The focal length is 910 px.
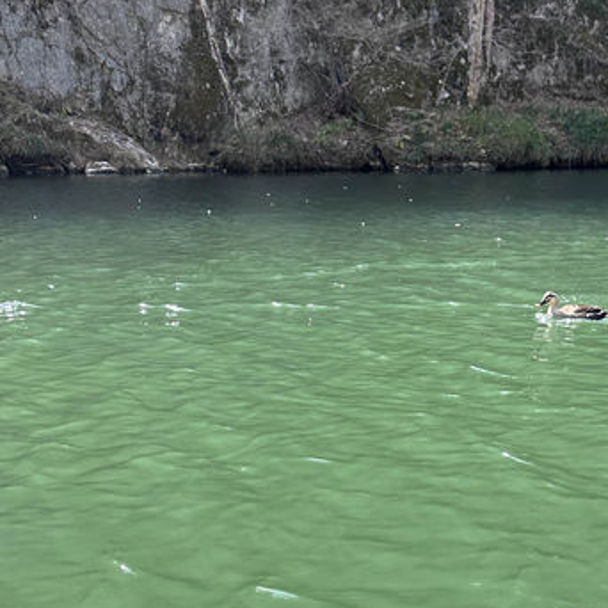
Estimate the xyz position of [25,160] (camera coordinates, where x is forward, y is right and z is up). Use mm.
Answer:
(35193, -10271, 5327)

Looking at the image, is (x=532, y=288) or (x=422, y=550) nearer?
(x=422, y=550)

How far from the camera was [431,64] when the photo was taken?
3994cm

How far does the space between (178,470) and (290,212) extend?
17677mm

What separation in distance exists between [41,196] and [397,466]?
2285 centimetres

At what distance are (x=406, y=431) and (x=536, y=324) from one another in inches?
189

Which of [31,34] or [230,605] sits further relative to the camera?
[31,34]

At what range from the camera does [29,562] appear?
21.1 ft

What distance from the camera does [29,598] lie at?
19.6 feet

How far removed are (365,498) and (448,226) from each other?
15807 mm

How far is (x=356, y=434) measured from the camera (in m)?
8.60

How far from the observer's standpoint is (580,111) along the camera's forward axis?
39533 millimetres

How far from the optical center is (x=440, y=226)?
22.3m

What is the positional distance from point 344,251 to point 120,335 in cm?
747

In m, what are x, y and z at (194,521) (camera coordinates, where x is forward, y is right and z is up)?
(6.91, -0.80, -1.62)

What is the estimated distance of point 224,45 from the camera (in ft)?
126

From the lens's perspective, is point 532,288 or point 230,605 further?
point 532,288

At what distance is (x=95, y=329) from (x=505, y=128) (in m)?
28.4

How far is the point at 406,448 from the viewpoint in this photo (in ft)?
26.8

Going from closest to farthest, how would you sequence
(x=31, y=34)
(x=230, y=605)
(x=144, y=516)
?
(x=230, y=605), (x=144, y=516), (x=31, y=34)

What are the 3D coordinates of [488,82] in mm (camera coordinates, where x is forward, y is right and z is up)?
(40145, 8225, 9901)

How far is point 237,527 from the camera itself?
22.3ft

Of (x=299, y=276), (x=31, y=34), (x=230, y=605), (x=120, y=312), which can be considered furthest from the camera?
(x=31, y=34)
